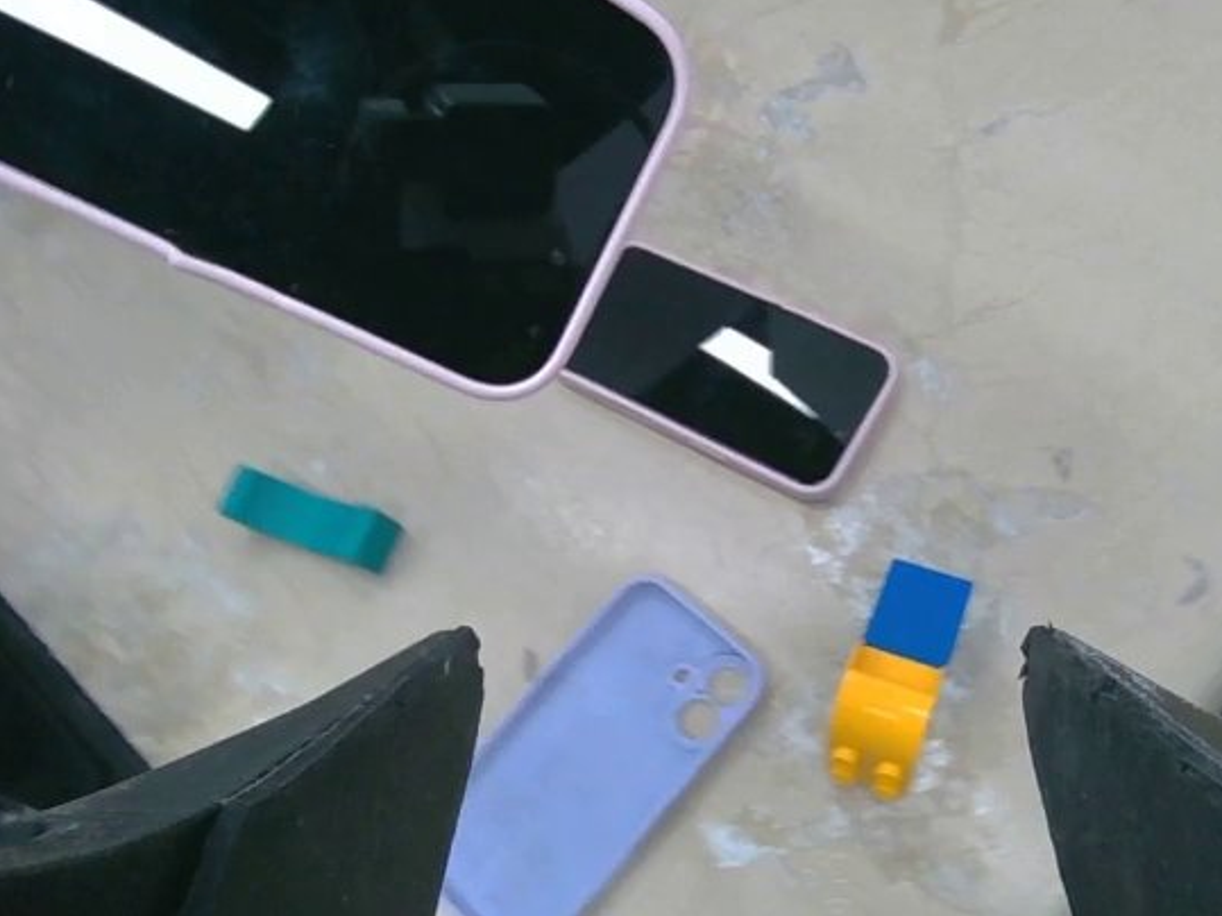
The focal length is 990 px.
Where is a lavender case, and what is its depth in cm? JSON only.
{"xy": [588, 762], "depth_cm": 39.6}
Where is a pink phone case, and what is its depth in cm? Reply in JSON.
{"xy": [855, 445], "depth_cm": 41.1}
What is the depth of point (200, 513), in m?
0.462
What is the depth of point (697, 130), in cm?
48.8
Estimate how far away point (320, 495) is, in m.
0.454
